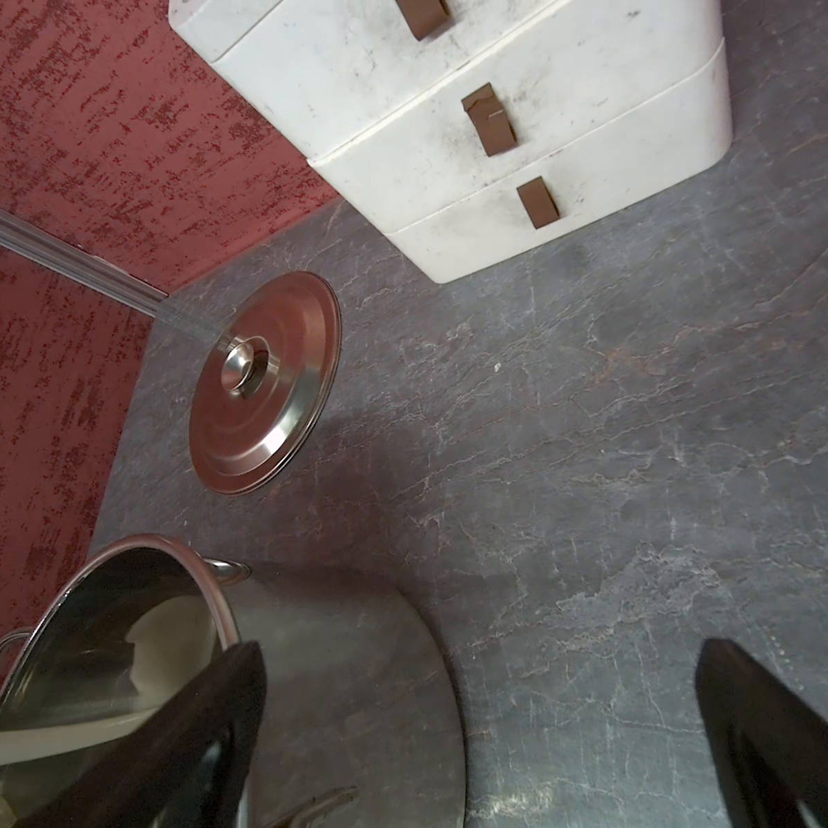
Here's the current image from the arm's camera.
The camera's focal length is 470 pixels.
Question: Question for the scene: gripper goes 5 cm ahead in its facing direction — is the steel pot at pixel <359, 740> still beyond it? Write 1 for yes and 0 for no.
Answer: 1

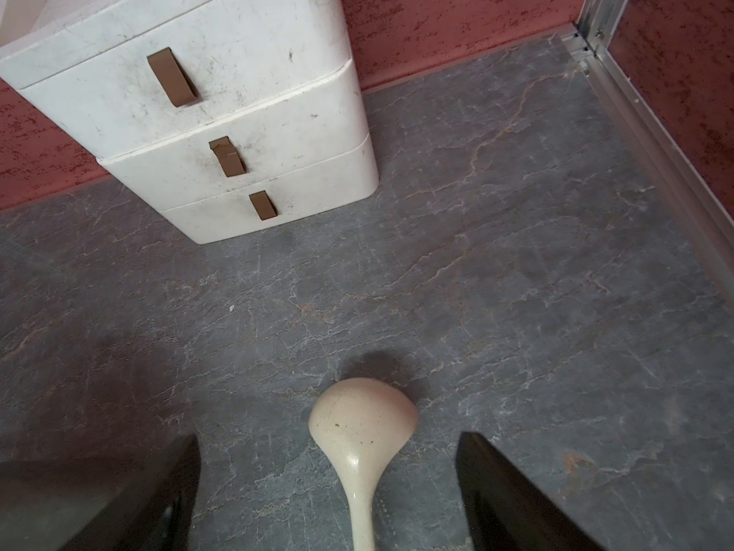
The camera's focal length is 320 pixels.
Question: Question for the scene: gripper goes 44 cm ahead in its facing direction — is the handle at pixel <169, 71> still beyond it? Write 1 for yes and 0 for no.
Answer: 0

